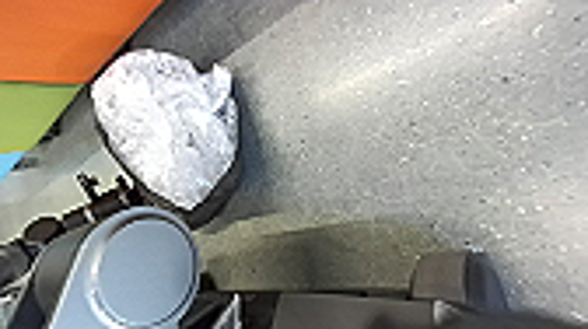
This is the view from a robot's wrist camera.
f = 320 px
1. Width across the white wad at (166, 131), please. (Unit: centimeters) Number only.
24.5
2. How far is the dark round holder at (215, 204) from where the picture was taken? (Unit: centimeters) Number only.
59.0
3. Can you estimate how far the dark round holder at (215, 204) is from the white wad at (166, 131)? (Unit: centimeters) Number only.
16.4
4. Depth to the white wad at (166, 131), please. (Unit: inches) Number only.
20.0
